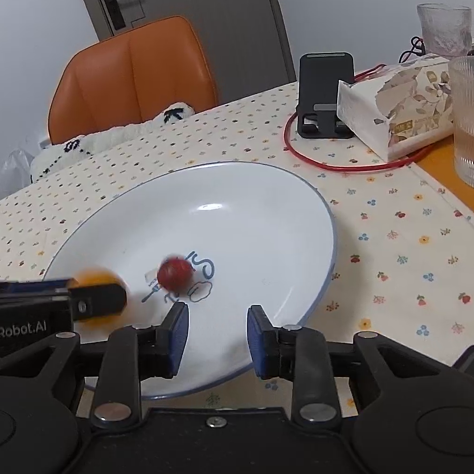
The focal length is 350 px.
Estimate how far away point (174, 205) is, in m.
0.300
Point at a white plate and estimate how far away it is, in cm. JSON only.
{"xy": [254, 228], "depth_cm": 26.0}
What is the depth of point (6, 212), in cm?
47.8
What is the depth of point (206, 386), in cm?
14.4
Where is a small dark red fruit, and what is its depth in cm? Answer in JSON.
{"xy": [176, 272], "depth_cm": 23.1}
